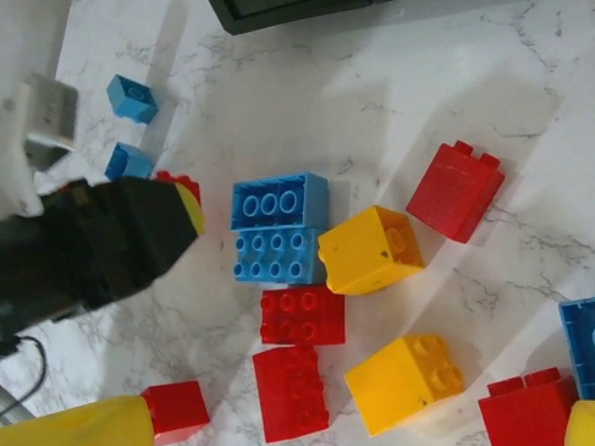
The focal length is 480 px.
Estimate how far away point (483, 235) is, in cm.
23.3
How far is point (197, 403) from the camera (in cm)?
32.8
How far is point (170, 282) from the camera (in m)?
0.376
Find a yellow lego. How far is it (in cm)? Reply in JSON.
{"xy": [406, 383], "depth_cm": 21.1}
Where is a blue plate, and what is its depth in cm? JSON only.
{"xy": [280, 235], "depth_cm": 28.0}
